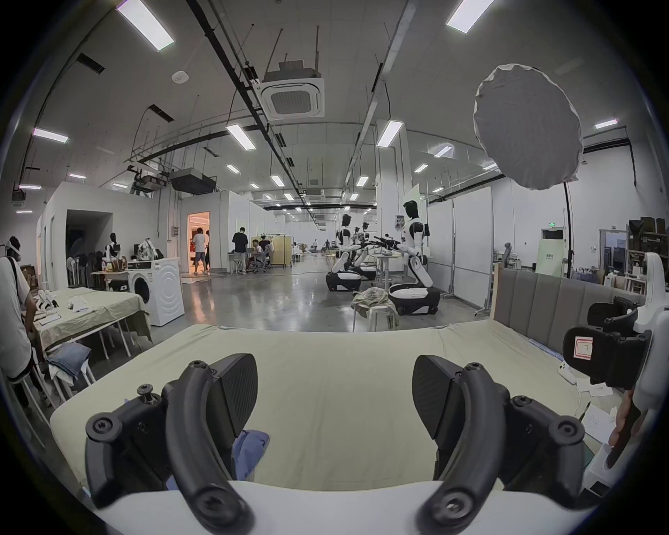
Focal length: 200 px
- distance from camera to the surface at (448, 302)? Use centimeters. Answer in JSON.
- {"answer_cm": 298}
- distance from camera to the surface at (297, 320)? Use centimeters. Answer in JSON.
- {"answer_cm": 255}
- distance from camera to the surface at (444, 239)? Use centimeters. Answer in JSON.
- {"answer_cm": 347}
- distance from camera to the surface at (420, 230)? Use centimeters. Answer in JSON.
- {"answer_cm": 238}
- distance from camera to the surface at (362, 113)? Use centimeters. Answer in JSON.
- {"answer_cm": 478}
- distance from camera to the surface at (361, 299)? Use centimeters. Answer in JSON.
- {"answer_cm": 166}
